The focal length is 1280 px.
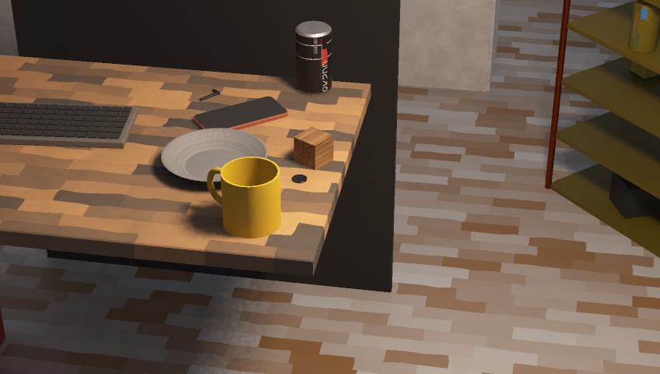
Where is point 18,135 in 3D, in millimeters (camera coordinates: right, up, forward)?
(-535, 89, 2190)

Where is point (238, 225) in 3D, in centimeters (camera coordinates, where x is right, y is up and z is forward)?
(-13.9, -5.8, 193.7)

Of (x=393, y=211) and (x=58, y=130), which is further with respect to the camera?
(x=393, y=211)

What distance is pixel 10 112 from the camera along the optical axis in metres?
2.26

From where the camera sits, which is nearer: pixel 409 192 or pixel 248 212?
pixel 248 212

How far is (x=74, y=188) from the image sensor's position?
6.788ft

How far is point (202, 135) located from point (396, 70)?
2.216 feet

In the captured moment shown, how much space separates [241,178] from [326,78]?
0.41 metres

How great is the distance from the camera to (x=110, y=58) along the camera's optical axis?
283.7 cm

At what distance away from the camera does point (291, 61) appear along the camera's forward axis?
9.060 feet

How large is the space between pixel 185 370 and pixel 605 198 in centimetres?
124.8

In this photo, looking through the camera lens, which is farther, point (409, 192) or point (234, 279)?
point (409, 192)

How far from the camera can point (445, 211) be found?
3339 millimetres

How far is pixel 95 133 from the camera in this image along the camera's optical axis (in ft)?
7.18

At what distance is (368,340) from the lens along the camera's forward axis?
288.1cm

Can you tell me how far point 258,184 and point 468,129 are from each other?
5.905ft

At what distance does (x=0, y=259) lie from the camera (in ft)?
10.35
